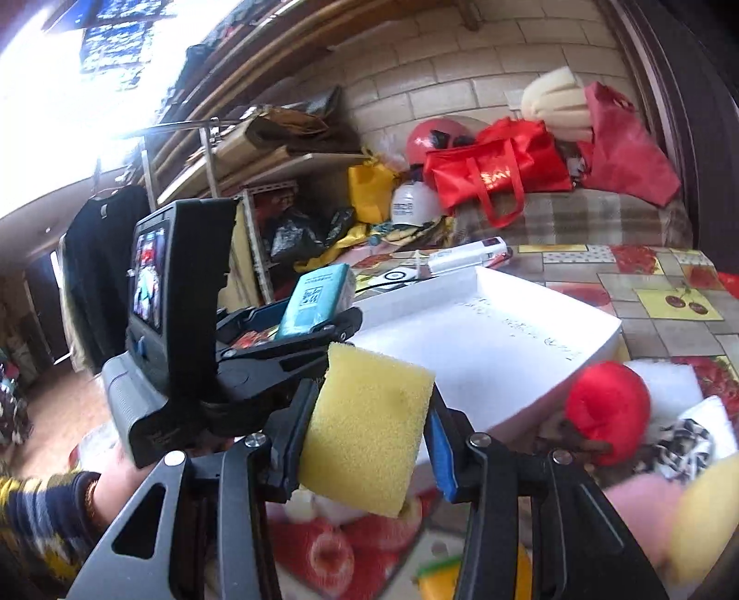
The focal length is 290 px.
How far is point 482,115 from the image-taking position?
80.5 centimetres

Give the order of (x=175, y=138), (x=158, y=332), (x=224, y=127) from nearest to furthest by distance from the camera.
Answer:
(x=158, y=332) → (x=224, y=127) → (x=175, y=138)

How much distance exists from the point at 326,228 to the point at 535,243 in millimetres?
750

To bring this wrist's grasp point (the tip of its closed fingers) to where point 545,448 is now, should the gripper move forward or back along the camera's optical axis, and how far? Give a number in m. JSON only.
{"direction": "forward", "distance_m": 0.026}

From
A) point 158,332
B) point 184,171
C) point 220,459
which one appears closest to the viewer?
point 220,459

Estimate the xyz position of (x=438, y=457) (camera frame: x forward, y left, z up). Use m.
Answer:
(0.078, -0.022, -0.044)

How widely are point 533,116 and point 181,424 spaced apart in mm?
938

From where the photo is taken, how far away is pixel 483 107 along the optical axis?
787 mm

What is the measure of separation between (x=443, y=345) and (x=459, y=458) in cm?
24.0

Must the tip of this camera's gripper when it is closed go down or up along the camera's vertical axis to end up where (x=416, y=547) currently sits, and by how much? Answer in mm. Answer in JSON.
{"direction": "down", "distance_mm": 96}

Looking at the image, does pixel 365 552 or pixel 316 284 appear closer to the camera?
pixel 365 552

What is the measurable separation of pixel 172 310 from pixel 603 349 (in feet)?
0.954

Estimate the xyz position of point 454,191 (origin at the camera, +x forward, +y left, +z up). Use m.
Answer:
(0.695, -0.235, 0.328)

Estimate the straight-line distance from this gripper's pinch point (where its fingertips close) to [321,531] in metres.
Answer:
0.105

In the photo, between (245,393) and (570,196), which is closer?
(245,393)

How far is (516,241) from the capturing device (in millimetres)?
672

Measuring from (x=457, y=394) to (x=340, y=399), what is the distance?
165mm

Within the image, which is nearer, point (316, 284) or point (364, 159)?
point (316, 284)

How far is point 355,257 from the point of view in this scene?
980 mm

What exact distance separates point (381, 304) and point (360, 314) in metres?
0.162

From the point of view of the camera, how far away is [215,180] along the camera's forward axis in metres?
0.775

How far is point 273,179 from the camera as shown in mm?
992

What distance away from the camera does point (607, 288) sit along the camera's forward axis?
1.052 ft

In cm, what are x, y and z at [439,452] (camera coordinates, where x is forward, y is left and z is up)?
(7.9, -2.2, -4.3)

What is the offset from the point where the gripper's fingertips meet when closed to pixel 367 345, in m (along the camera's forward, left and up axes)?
(0.208, 0.001, -0.002)

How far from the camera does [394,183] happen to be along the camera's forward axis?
3.062ft

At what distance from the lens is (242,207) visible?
1.001 meters
